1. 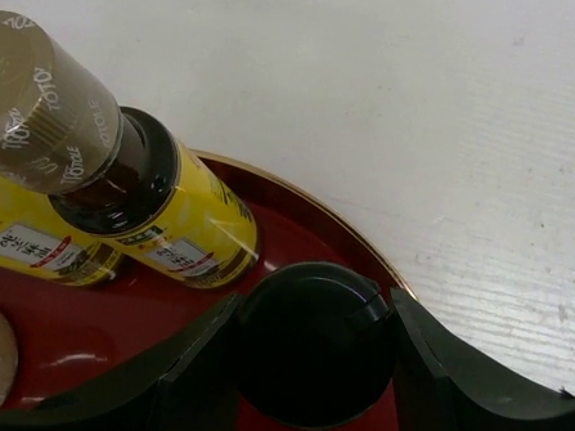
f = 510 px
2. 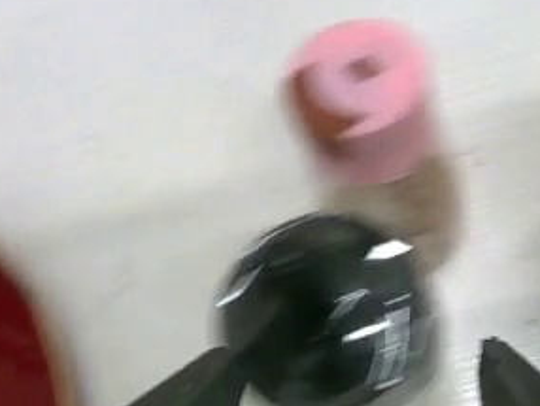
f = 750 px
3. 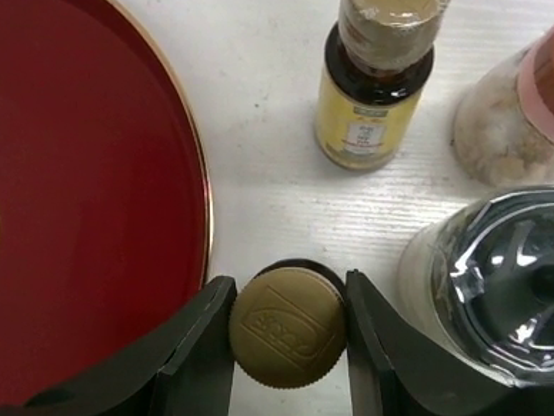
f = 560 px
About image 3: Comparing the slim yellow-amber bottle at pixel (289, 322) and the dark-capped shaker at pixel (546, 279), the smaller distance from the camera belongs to the slim yellow-amber bottle.
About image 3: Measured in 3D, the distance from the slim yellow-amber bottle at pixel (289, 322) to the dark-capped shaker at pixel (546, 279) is 7.7 cm.
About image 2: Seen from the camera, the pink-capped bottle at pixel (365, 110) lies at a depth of 23.8 cm.
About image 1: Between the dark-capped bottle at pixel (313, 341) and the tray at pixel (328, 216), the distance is 9.9 cm.
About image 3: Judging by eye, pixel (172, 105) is 28.9 cm from the camera.
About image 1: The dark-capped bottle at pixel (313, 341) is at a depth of 11.9 cm.
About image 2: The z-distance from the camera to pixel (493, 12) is 37.3 cm.
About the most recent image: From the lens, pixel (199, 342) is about 10.2 cm away.
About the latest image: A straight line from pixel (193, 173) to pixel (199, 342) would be 18.6 cm long.
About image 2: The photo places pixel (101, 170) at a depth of 39.5 cm.
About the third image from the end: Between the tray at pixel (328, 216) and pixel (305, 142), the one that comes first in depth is the tray at pixel (328, 216).
